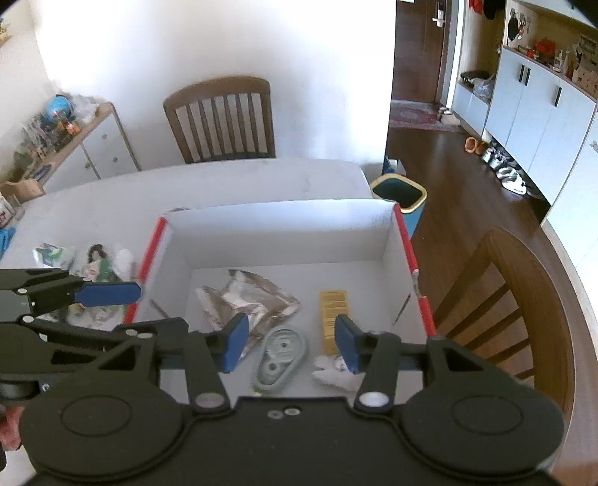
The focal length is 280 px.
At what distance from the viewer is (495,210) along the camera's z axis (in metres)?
1.478

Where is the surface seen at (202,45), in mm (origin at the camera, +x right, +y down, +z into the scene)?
(-374, -863, 861)

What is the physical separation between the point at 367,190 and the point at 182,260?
0.336 metres

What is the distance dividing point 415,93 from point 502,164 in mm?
1288

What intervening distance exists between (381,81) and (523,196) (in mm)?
1494

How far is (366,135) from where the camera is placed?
4.027 feet

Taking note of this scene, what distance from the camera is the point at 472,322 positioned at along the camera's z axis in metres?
0.483

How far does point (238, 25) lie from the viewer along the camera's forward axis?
0.806m

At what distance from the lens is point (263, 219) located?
0.328 m

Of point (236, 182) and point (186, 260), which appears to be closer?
point (186, 260)

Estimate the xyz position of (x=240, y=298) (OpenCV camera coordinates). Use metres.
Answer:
(-0.061, 0.050, 0.315)

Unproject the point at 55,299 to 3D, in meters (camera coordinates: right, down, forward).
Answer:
(-0.174, 0.032, 0.146)

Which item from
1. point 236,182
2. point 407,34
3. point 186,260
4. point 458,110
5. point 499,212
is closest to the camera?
point 186,260

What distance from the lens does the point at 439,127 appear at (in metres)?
2.158

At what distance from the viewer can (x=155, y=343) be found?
8.3 cm

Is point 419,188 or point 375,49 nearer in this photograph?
point 375,49

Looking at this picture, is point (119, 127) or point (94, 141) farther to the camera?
point (119, 127)

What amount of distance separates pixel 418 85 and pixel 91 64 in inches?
112.33

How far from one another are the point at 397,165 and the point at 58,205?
1.597 meters

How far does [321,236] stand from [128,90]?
1.266 m

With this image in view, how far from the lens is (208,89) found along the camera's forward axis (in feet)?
3.151

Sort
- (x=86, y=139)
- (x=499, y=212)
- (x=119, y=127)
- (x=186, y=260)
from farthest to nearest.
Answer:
1. (x=499, y=212)
2. (x=119, y=127)
3. (x=86, y=139)
4. (x=186, y=260)

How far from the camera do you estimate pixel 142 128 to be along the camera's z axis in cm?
113.6
